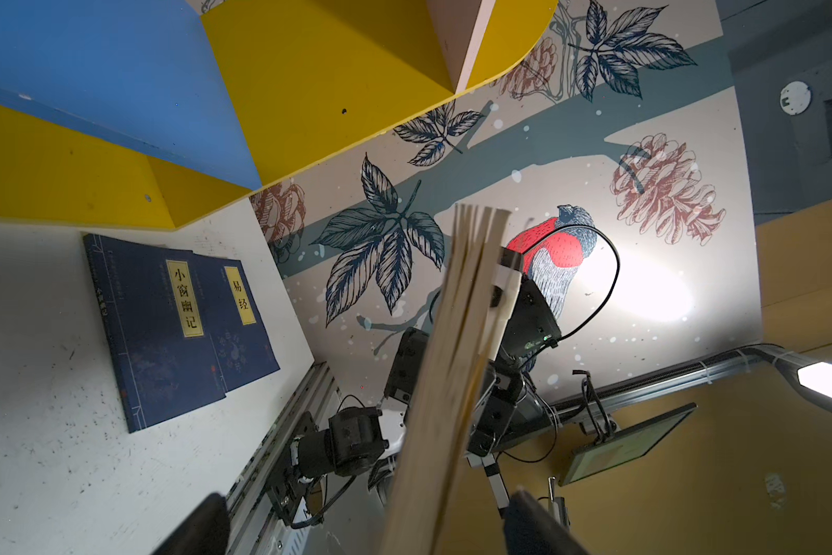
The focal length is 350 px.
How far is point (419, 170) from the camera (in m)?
0.748
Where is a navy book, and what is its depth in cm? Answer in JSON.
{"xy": [147, 284], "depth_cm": 38.5}
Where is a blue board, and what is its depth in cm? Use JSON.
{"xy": [109, 68], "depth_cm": 23.6}
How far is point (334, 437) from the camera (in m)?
0.525
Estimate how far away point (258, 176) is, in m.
0.430
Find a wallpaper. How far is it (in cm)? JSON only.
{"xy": [601, 137], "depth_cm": 68.6}
